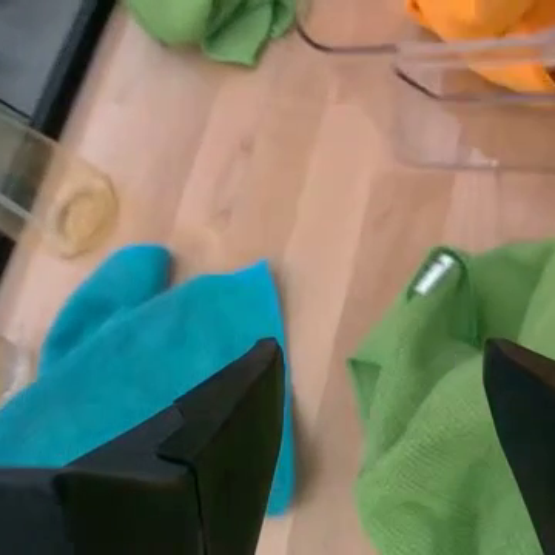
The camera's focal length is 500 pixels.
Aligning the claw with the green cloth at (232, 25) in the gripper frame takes nine centimetres left and eleven centimetres up.
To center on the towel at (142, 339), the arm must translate left.
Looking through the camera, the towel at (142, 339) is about twenty-eight centimetres away.
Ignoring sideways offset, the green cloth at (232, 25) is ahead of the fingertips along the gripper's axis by thirty-two centimetres.
